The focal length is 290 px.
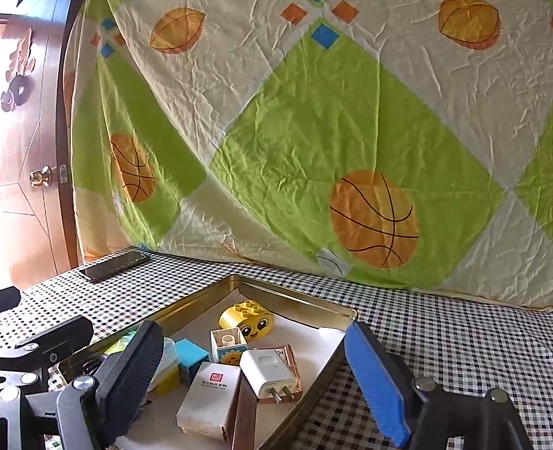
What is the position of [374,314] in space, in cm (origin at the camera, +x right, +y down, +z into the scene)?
(15.3, 13.5, 40.5)

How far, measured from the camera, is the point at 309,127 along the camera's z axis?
442 millimetres

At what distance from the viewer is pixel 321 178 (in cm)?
45.8

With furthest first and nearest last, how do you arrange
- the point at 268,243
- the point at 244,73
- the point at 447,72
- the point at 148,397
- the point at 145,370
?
the point at 268,243, the point at 244,73, the point at 447,72, the point at 148,397, the point at 145,370

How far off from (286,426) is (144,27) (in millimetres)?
744

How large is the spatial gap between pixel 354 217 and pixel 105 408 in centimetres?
44.0

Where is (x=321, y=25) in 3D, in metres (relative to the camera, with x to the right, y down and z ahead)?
(0.083, -0.341, 0.395)

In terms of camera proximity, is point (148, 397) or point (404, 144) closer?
point (148, 397)

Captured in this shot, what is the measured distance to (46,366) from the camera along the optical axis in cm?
8.7

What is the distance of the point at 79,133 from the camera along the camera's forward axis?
1.915 ft

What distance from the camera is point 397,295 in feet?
1.533

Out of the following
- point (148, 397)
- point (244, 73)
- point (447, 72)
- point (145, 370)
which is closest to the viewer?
point (145, 370)

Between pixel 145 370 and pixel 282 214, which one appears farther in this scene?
pixel 282 214

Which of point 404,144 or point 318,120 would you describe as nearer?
point 404,144

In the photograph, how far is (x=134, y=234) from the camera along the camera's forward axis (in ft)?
2.048

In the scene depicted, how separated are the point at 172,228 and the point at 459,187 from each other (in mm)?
562

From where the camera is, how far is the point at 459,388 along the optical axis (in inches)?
9.35

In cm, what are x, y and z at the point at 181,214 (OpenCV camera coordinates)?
(-20.1, -2.5, 57.8)

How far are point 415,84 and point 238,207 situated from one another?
0.391 m

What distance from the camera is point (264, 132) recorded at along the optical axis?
47.1cm

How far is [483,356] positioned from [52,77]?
116.9 centimetres

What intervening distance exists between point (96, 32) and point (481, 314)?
1078 mm

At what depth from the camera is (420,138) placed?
0.392 metres
